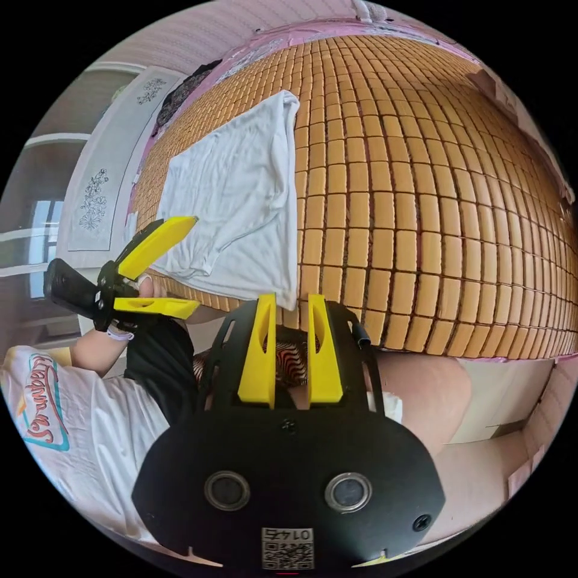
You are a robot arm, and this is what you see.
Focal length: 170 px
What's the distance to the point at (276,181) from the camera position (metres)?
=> 0.197 m
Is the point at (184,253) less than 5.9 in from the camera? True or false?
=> false
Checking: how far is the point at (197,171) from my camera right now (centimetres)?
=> 29.6 cm
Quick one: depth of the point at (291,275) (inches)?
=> 7.6 in
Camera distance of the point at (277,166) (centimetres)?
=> 18.9 cm
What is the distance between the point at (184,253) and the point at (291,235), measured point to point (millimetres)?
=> 261 mm
